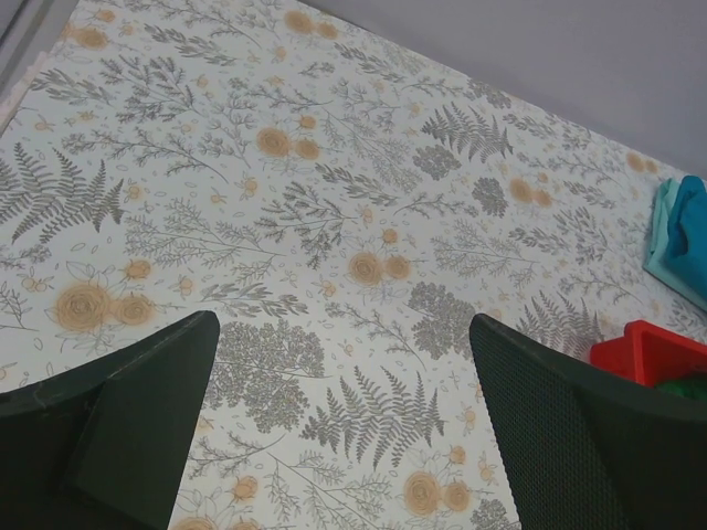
Now determine: the point at (460, 88) or the tabletop located at (331, 166), which is farther from the camera?
Seen from the camera, of the point at (460, 88) and the tabletop located at (331, 166) the further one is the point at (460, 88).

I'm trying to tell which is farther from the camera, the point at (554, 63) or the point at (191, 218).
Of the point at (554, 63) and the point at (191, 218), the camera is farther from the point at (554, 63).

how far is it the point at (554, 63) to the tabletop located at (331, 166)
Use cm.
The straight-line distance between the point at (554, 63) and the tabletop located at (331, 166) is 40.5 cm.

